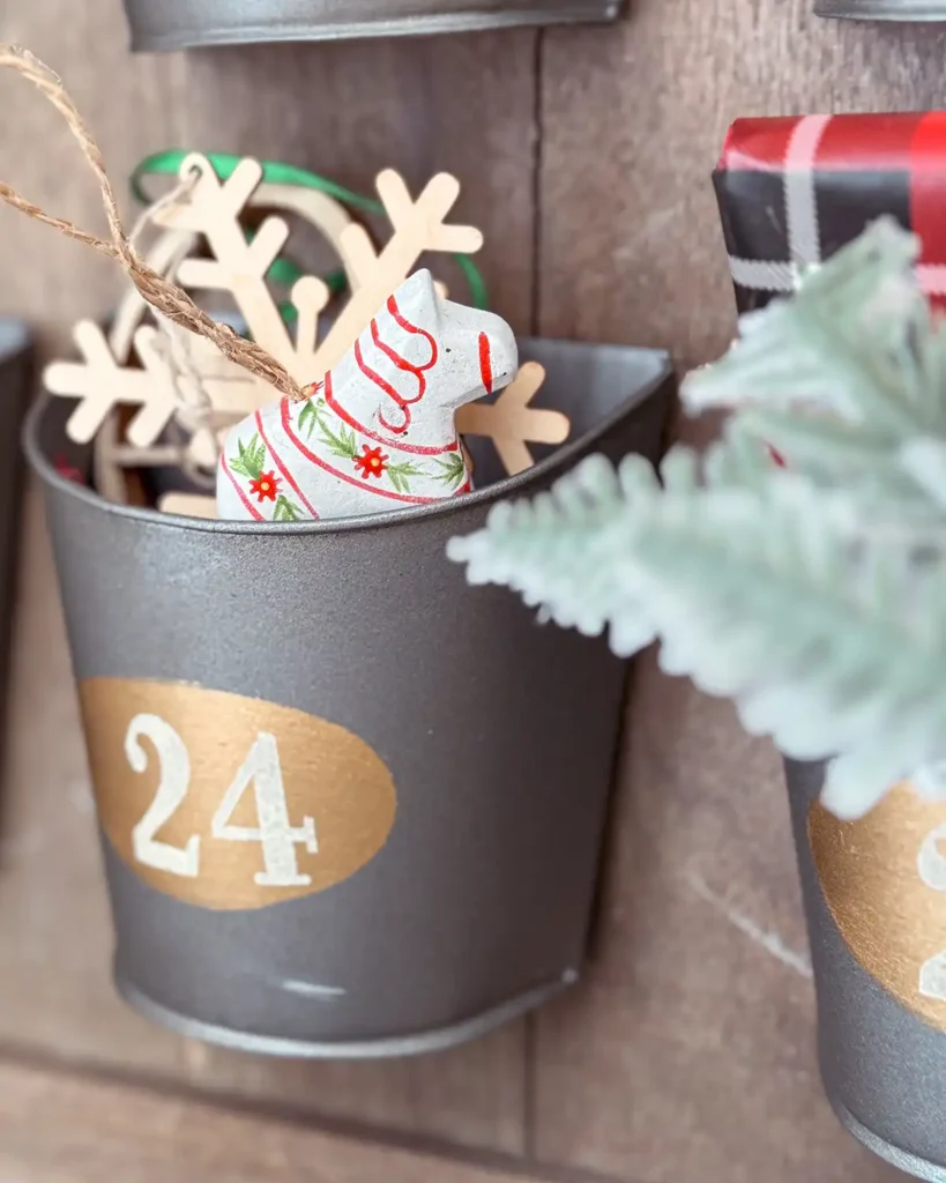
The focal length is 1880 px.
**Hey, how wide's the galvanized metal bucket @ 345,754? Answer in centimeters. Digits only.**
12.5

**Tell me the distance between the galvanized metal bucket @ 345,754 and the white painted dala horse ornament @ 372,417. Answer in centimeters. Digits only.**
5.5

